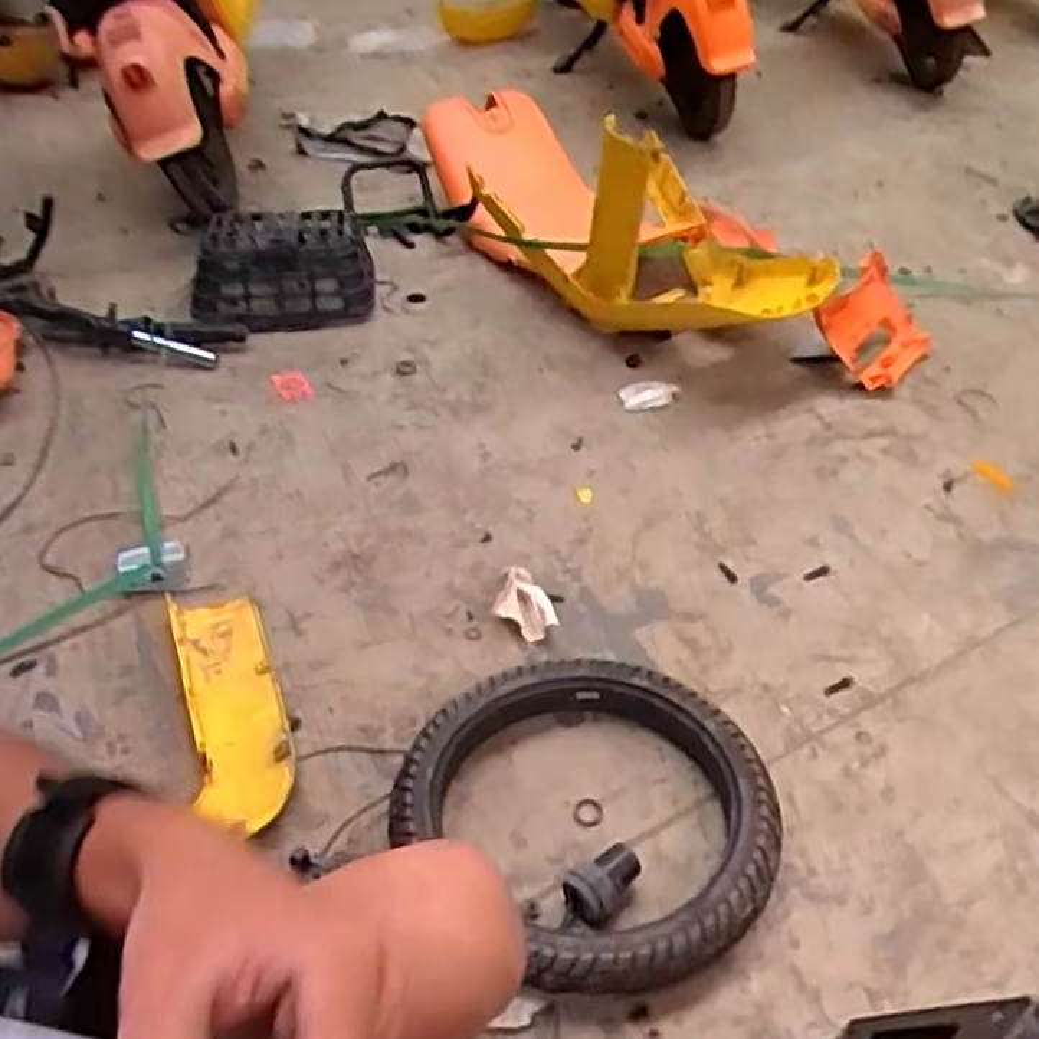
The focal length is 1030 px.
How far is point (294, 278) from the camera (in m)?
1.62
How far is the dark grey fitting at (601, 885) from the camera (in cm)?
95.2
